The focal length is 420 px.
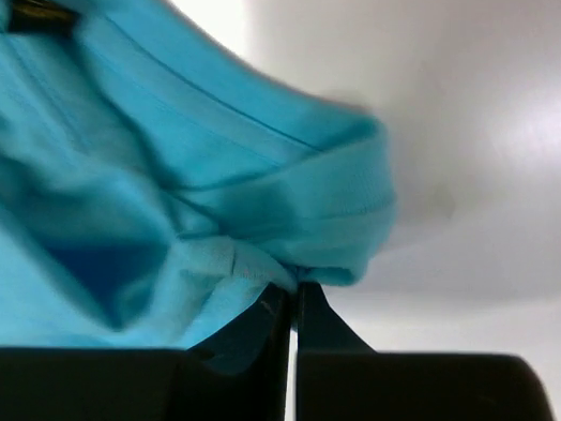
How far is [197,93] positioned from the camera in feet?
0.39

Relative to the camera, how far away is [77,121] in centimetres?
12.5

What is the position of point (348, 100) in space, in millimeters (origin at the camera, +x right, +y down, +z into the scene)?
(18, -30, 112)

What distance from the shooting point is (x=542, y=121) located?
0.11 m

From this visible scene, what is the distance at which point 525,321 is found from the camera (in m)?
0.14

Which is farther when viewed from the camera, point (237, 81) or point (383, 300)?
point (383, 300)

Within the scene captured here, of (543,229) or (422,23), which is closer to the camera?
(422,23)

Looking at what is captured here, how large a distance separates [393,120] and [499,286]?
0.236 feet

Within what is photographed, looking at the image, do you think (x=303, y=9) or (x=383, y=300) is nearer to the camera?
(x=303, y=9)

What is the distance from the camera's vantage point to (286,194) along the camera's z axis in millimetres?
129

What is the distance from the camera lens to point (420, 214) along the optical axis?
12.8 cm

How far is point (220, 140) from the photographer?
0.410 feet

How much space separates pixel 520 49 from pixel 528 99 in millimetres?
13

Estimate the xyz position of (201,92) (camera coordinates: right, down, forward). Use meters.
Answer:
(-0.022, -0.032, 0.119)

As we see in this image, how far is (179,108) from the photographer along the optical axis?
122 millimetres

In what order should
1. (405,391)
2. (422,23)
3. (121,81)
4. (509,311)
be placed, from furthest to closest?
(509,311) → (121,81) → (422,23) → (405,391)

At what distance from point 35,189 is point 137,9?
69 millimetres

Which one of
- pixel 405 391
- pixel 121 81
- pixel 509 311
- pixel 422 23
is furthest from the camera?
pixel 509 311

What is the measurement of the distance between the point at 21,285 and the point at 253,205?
96mm

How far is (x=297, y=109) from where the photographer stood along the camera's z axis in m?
0.12

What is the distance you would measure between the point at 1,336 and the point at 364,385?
20.4cm

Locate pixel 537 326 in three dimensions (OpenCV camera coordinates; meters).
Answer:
(0.094, 0.042, 0.145)

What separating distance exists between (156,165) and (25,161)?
0.133ft
